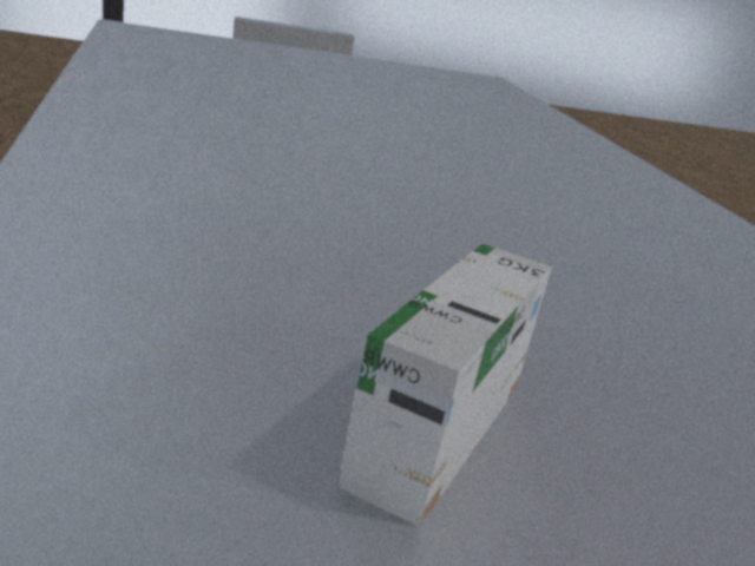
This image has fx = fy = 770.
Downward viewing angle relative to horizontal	24 deg
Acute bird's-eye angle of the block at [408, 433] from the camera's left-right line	63 deg
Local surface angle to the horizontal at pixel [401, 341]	2 deg
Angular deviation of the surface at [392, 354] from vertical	0 deg
